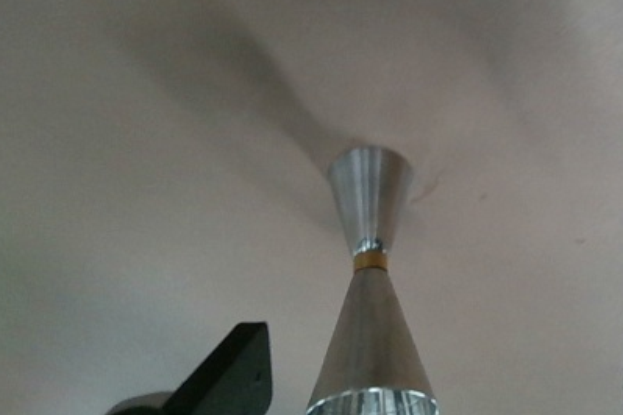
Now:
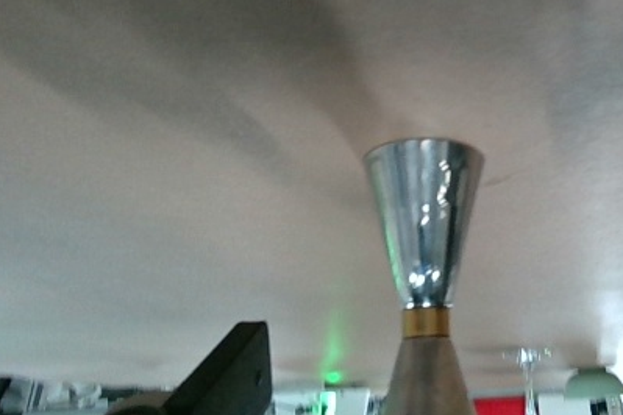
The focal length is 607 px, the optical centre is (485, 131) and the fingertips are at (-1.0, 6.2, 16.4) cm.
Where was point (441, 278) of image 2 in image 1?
[379, 228]
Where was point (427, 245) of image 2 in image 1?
[369, 209]
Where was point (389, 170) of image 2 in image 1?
[342, 167]
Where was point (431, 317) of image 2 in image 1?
[373, 253]
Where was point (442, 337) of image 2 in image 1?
[380, 269]
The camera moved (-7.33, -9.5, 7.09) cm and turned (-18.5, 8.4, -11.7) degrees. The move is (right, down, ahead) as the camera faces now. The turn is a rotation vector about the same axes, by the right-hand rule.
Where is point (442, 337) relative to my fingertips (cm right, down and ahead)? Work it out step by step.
Same point in image 1: (380, 269)
Lens distortion: small
Corrected for the turn = (380, 269) rotated by (18.5, -8.4, 11.7) degrees = (281, 39)
Shift in y = 39 - 337 = -298 px
Pixels from centre = 39 - 131 = -92 px
Depth = (focal length * move down - pixels from centre * move ahead) / shift = (607 * (-9.5) - (-92) * 7.09) / (-298) = (-5766.5 - (-652.28)) / (-298) = -5114.22 / (-298) = 17.2 cm
Right of the camera = (x - centre x) * depth / focal length = (442 - 485) * 17.2 / 607 = -1.2 cm
Down from the camera = (y - centre y) * depth / focal length = (337 - 131) * 17.2 / 607 = 5.8 cm
Offset = (right, down, depth) - fingertips = (-1.2, 5.8, 17.2) - (-1.0, 6.2, 16.4) = (-0.2, -0.4, 0.8) cm
Is that point where the fingertips would close? maybe
